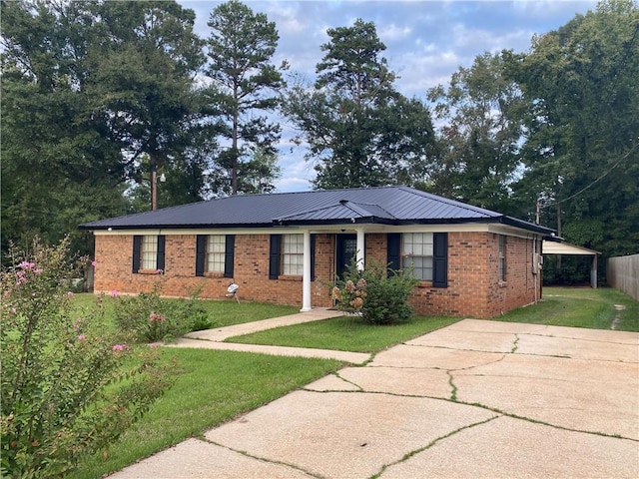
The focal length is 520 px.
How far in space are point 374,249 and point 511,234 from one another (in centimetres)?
408

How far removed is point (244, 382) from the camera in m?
6.01

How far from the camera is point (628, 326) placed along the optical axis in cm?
1182

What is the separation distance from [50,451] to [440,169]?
36.8 meters

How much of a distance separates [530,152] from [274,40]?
1881cm

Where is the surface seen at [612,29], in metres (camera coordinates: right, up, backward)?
(16.73, 12.00, -29.72)

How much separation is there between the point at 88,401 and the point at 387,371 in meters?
4.24

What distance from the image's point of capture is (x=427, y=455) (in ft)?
12.9

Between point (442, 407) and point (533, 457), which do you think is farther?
point (442, 407)

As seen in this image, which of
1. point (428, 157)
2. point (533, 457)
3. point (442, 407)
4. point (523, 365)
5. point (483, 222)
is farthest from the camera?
point (428, 157)

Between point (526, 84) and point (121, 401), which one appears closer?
point (121, 401)

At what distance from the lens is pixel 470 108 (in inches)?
1533

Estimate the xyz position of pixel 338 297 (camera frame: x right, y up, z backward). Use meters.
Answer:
(0.42, -1.25, -11.11)

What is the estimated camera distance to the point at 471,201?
35375 mm

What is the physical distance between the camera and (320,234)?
15.1 meters

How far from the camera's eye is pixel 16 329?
3209 millimetres

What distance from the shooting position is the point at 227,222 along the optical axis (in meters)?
16.1

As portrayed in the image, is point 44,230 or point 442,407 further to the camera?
point 44,230

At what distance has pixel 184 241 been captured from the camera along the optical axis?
57.0 ft

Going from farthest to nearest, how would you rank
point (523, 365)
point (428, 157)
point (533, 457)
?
point (428, 157) > point (523, 365) > point (533, 457)

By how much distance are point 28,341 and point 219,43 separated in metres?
35.6

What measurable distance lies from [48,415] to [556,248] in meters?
29.4

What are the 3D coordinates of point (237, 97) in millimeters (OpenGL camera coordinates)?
(-5644, 9748, -35656)
